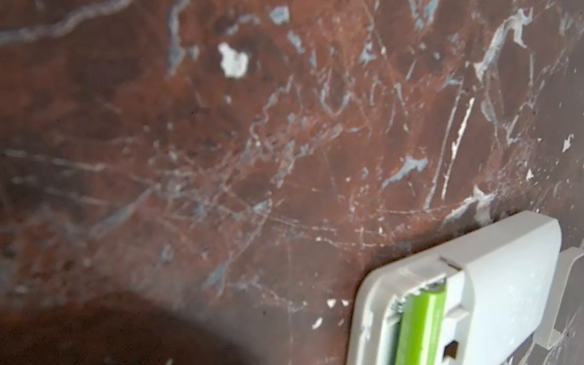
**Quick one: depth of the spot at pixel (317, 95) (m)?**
0.087 meters

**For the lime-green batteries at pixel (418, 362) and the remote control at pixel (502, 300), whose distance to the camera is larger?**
The remote control

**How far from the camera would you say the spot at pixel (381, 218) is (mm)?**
116 millimeters

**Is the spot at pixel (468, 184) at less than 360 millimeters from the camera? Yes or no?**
Yes

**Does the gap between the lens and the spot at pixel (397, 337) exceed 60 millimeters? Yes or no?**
Yes

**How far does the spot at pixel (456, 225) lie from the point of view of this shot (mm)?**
152 millimeters

